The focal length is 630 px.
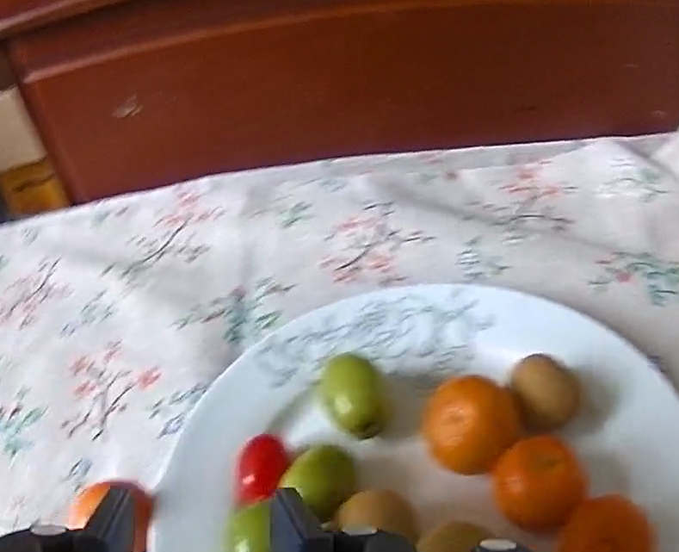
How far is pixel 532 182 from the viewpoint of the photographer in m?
0.359

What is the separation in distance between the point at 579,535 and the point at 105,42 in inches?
12.93

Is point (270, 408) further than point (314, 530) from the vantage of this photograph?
Yes

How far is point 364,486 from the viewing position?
0.735 feet

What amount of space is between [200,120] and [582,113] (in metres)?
0.225

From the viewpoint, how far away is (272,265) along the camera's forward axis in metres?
0.334

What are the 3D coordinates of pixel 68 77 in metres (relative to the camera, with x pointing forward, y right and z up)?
(0.343, -0.154, 0.122)

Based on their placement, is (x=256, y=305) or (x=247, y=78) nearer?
(x=256, y=305)

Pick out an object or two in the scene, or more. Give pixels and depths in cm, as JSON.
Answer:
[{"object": "white plate", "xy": [663, 393], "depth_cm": 22.5}, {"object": "small red fruit", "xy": [261, 464], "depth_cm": 21.9}]

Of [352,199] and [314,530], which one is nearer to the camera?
[314,530]

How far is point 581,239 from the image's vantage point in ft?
1.036

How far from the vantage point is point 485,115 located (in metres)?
0.360

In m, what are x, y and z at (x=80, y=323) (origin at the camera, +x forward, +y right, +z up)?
(0.325, -0.139, -0.024)

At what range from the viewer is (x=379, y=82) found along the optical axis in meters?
0.348

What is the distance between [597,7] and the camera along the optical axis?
0.308m

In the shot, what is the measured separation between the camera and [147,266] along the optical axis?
0.350m

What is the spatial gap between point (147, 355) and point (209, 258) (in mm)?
73

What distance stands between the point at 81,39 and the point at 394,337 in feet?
0.778
